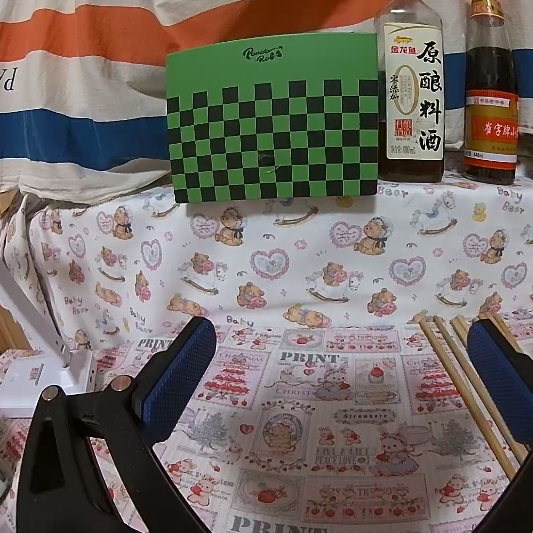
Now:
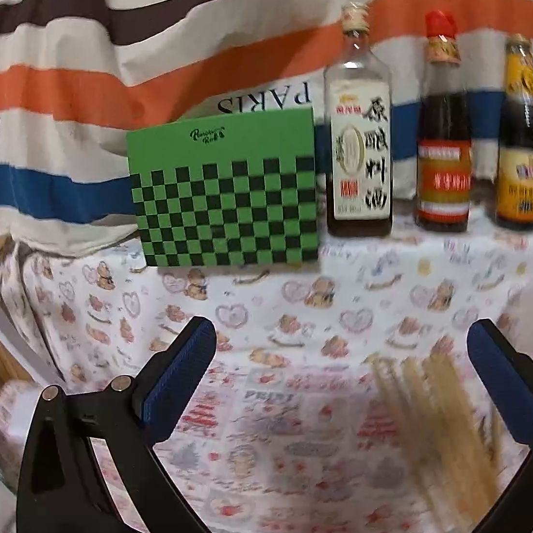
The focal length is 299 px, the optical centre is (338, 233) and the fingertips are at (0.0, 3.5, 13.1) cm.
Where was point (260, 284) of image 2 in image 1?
[306, 225]
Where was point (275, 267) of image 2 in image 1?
[325, 204]
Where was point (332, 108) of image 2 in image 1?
[387, 47]
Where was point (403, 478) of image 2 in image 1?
[473, 443]
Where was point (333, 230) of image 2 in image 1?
[384, 173]
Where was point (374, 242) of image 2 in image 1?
[428, 185]
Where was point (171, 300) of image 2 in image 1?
[198, 247]
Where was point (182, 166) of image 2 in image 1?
[231, 86]
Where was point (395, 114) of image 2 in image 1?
[446, 61]
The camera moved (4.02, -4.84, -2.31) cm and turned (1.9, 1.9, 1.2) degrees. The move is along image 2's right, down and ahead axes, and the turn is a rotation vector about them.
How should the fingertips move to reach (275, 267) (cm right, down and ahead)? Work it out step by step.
In image 1: (325, 204)
Lens distortion: small
With the camera's turn undone = (325, 204) rotated by (-1.9, -1.9, -1.2) degrees = (315, 214)
Disparity in y = 214 − 267 = -53 px
Pixels from centre = 214 − 233 = -19 px
Depth = (focal length × move down − pixels from centre × move ahead) / disparity = (299 × (-4.84) − (-19) × (-2.31)) / (-53) = (-1447.16 − 43.89) / (-53) = -1491.05 / (-53) = 28.1 cm
Right of the camera ≈ -6.1 cm
Down from the camera ≈ 3.3 cm
From the fingertips = (right, down, depth) − fingertips = (-6.1, 3.3, 28.1) − (0.0, 3.5, 13.1) = (-6.1, -0.2, 15.0) cm
Between the fingers? no
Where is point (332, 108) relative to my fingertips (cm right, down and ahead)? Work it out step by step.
In image 1: (387, 47)
Lens distortion: too large to triangulate
Depth ≈ 27.4 cm
Right of the camera ≈ -0.6 cm
Down from the camera ≈ -12.3 cm
From the fingertips = (right, down, depth) − fingertips = (-0.6, -12.3, 27.4) − (0.0, 3.5, 13.1) = (-0.6, -15.8, 14.3) cm
Between the fingers? no
